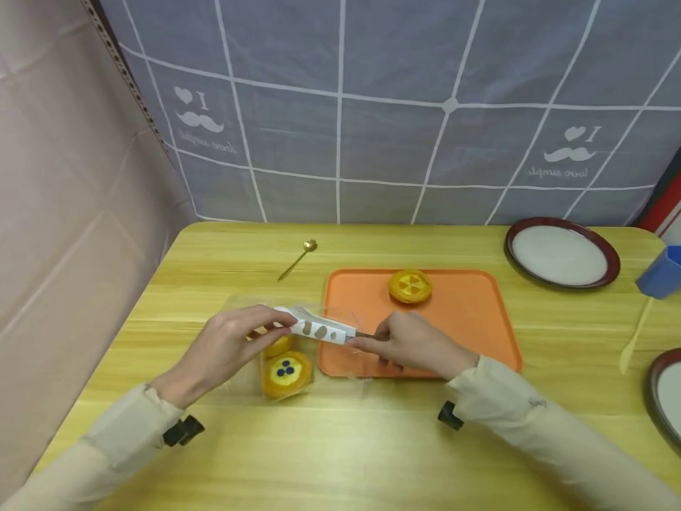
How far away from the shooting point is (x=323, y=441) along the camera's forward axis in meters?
0.441

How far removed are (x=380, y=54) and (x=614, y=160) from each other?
46.4cm

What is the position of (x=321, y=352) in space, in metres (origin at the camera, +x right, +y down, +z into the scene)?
(-0.028, 0.162, 0.512)

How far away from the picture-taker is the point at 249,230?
2.377 ft

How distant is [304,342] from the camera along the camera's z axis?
52.8 cm

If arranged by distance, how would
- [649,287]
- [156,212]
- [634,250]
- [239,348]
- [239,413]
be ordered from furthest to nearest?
[156,212], [634,250], [649,287], [239,413], [239,348]

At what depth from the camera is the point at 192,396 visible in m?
0.353

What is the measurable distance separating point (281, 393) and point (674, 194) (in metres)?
0.833

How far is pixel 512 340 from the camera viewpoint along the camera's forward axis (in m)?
0.498

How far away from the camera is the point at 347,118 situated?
498 millimetres

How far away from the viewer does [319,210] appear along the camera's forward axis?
691 mm

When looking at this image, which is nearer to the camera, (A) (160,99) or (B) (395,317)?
(B) (395,317)

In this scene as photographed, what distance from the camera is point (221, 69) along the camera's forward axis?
0.489 metres

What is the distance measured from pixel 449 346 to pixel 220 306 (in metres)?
0.397

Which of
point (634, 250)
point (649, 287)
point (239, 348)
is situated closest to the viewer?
point (239, 348)

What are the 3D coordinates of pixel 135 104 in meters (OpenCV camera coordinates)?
(-0.418, -0.344, 0.722)

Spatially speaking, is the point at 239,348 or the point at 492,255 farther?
the point at 492,255

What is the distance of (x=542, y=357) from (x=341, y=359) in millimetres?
296

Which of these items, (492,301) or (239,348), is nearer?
(239,348)

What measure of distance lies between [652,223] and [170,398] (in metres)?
0.923

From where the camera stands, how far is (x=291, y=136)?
21.58 inches

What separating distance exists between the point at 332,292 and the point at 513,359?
30.8 cm

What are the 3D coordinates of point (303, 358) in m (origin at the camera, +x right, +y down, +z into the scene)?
(-0.052, 0.163, 0.484)
